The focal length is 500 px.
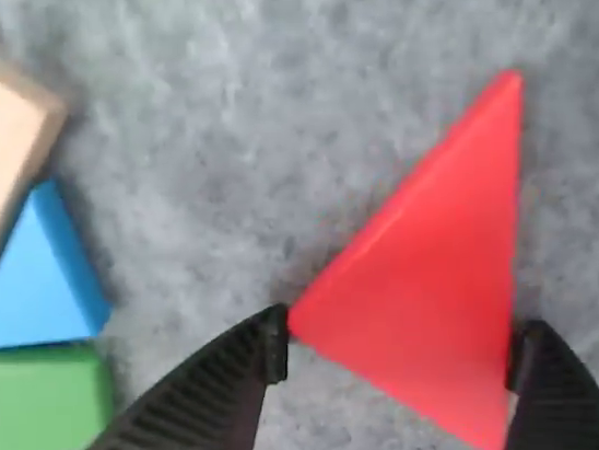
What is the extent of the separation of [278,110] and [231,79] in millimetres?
10

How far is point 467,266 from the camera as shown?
0.098 m

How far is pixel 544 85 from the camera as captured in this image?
0.090 meters

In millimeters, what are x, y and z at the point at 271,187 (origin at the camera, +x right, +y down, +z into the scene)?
(-6, -7, 100)

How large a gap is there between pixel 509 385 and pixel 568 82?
64 millimetres

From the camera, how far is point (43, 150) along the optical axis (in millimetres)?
96

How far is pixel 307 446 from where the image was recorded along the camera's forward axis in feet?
0.423

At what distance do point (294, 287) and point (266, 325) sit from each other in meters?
0.011

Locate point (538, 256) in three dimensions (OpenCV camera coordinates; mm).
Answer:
(50, 7, 103)

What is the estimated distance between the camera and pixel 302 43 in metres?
0.089

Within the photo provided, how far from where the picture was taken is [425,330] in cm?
10.4

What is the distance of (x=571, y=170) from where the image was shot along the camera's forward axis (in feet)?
0.314

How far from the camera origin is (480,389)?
110 mm

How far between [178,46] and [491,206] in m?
0.064

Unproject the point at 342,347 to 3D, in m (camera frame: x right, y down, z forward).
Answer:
(0.009, 0.026, 0.107)

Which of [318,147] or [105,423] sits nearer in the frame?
[318,147]

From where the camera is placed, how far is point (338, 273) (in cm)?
10.0

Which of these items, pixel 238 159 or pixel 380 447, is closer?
pixel 238 159

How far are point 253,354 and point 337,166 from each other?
4.1 cm

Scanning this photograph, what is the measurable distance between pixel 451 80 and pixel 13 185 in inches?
3.26
